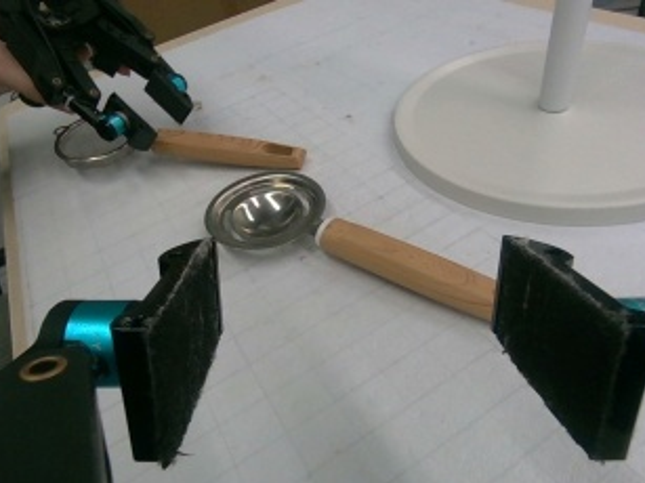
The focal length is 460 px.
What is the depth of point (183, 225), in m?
0.299
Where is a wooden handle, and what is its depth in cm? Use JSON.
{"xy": [450, 284], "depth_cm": 20.6}
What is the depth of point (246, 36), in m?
0.538
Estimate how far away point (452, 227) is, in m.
0.254
